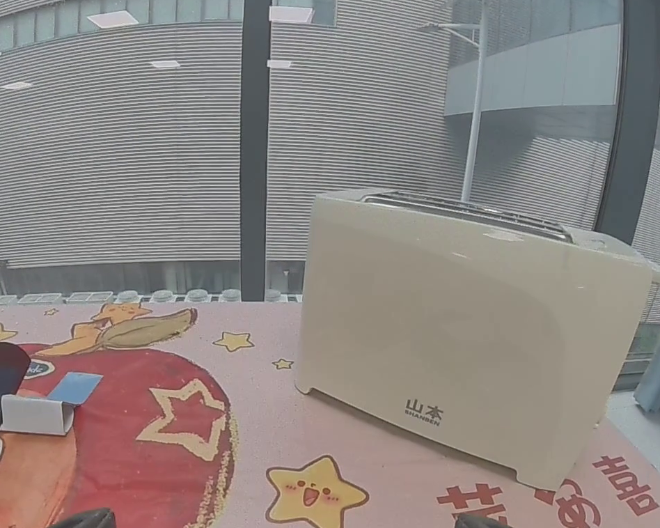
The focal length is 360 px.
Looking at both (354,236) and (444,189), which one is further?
(444,189)

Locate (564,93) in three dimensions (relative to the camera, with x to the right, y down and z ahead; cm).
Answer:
(88.0, -66.8, 122.8)

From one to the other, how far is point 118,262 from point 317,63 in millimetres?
916

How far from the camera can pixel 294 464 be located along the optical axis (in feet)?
0.708

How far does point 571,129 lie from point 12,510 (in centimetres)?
174.4

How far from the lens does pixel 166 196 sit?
112.6cm

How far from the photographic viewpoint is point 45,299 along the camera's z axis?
108.0 centimetres

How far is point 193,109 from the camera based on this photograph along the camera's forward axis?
3.505 ft

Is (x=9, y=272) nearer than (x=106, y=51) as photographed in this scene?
No

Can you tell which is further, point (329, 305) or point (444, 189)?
point (444, 189)

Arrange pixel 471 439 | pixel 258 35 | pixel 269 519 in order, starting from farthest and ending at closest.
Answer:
pixel 258 35 → pixel 471 439 → pixel 269 519

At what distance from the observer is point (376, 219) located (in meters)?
0.236

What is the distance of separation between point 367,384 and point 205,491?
137mm

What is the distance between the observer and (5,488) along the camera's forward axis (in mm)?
148

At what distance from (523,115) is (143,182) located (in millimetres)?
1321

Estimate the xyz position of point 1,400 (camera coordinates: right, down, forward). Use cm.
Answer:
(-24.7, 9.2, 19.3)

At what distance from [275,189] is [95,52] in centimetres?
73.7

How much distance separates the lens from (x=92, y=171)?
3.459ft

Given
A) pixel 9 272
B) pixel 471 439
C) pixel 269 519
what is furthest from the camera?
pixel 9 272

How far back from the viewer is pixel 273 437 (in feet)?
0.785

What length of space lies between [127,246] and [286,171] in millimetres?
597

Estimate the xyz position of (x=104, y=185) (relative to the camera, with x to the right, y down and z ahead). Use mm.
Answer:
(-729, -287, 1075)

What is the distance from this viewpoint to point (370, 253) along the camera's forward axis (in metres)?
0.241
